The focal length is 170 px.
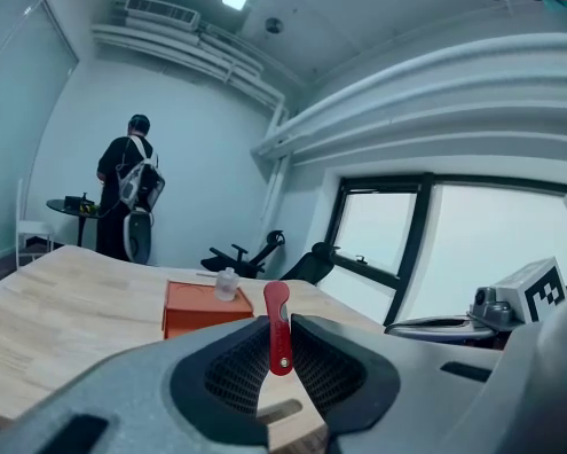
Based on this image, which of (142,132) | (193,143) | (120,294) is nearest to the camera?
(120,294)

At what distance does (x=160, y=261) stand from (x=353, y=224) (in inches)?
91.48

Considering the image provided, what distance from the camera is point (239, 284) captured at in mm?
786

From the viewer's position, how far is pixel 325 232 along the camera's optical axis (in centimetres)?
184.9

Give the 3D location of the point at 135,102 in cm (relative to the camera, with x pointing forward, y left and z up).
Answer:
(141.7, 175.8, 152.6)

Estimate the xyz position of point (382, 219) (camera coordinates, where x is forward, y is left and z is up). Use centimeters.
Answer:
(146.9, -89.6, 7.0)

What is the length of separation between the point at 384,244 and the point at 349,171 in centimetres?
79.2

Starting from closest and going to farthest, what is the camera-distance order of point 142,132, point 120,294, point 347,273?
point 120,294, point 142,132, point 347,273

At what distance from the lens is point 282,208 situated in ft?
7.377

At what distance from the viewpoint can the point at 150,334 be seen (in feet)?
0.984

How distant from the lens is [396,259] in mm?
1279

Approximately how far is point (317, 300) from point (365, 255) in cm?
89.2

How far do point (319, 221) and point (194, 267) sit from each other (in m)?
1.706

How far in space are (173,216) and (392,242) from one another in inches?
93.10

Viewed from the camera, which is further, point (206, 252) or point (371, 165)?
point (206, 252)

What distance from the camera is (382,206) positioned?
1.495 metres

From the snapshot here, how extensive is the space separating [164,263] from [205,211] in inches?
34.00

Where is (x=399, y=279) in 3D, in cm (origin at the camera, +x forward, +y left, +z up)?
(116.8, -88.9, -39.4)

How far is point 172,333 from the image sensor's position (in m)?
0.332

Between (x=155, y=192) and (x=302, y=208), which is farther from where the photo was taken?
(x=302, y=208)

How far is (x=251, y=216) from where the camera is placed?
2.471m

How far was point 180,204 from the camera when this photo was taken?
76.23 inches

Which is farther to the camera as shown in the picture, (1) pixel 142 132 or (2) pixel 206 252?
(2) pixel 206 252
